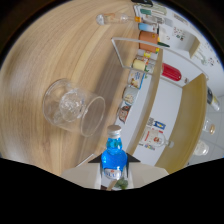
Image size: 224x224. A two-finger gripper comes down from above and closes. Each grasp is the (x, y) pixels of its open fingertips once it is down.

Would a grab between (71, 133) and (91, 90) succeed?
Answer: Yes

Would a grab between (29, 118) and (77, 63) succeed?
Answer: No

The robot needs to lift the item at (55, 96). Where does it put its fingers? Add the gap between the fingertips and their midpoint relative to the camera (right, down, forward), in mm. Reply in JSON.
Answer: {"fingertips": [[67, 135], [88, 82]], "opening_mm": 88, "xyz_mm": [-53, -5, 123]}

